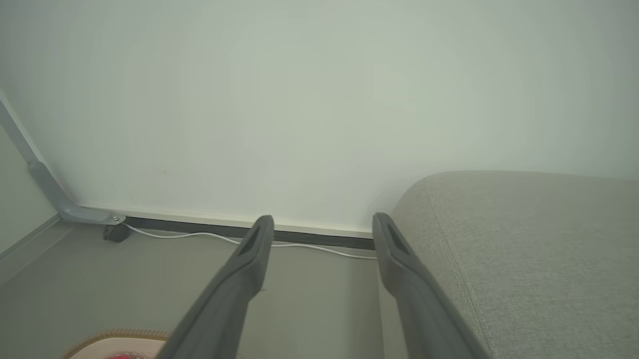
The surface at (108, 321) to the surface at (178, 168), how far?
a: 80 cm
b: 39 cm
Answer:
b
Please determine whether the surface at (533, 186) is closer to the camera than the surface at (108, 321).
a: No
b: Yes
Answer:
b
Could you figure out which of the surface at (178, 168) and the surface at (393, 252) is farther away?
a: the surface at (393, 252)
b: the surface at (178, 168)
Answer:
b
